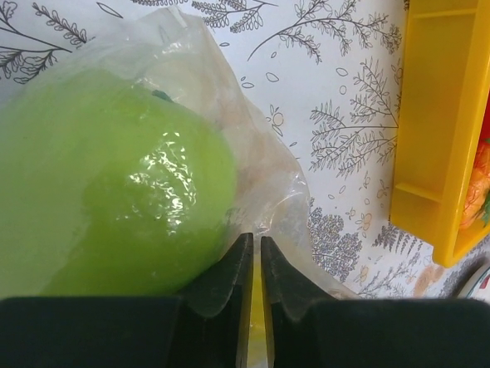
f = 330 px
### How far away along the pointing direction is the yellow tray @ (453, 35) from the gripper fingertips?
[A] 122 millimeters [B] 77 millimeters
A

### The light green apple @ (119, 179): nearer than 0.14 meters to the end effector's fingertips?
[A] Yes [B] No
A

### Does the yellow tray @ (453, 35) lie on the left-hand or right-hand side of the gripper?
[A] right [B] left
A

